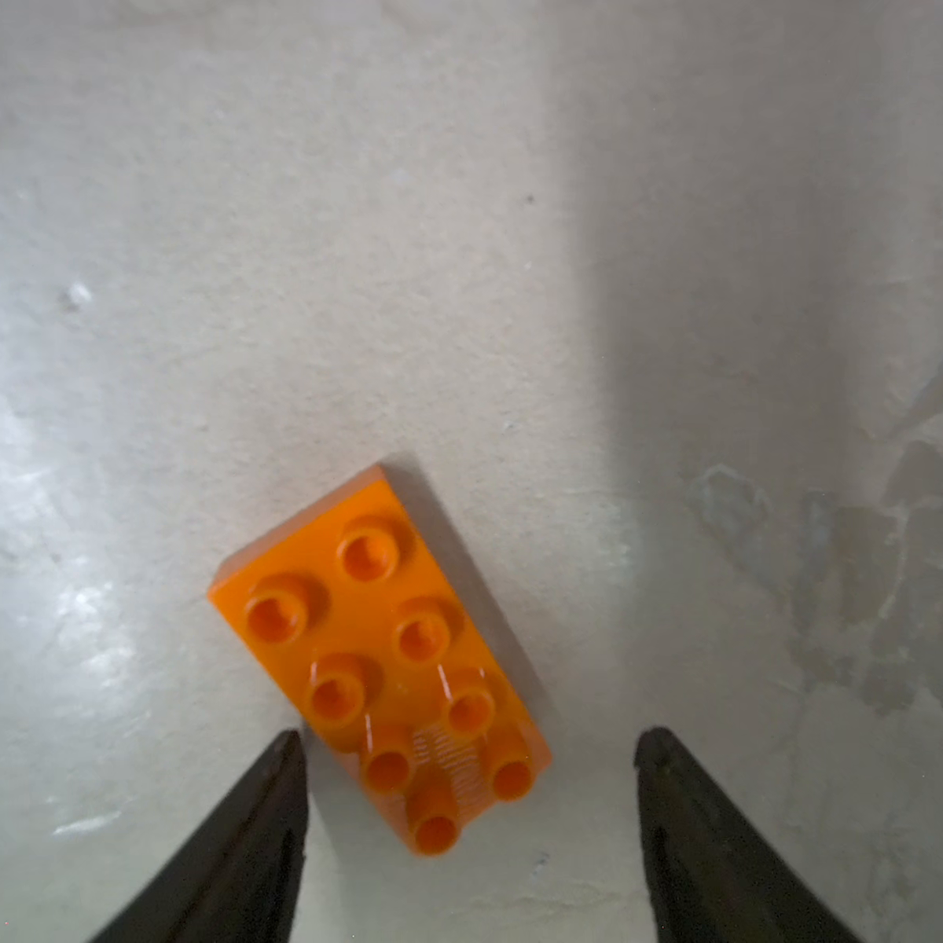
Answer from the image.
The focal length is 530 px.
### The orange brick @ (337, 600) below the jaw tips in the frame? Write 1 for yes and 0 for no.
0

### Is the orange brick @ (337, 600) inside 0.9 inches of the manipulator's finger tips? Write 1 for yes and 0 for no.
0

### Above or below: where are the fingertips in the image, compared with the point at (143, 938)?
above

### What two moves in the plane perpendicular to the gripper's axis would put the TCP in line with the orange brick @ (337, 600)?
0.9 inches left / 1.2 inches up

